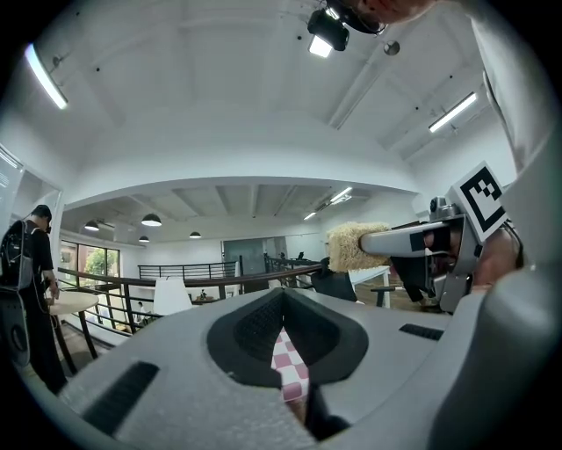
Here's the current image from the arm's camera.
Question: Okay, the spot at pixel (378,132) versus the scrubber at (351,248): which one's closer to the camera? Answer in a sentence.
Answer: Of the spot at pixel (378,132) and the scrubber at (351,248), the camera is closer to the scrubber at (351,248).

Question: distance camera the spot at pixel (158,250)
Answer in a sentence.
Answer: The camera's distance to the spot at pixel (158,250) comes out to 547 cm.

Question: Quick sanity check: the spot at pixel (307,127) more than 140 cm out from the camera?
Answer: yes

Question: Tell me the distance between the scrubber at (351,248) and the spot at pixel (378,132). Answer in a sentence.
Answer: The actual distance between the scrubber at (351,248) and the spot at pixel (378,132) is close to 382 cm.

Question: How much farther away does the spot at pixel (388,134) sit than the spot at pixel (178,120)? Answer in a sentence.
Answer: Relative to the spot at pixel (178,120), the spot at pixel (388,134) is further back by 81 cm.

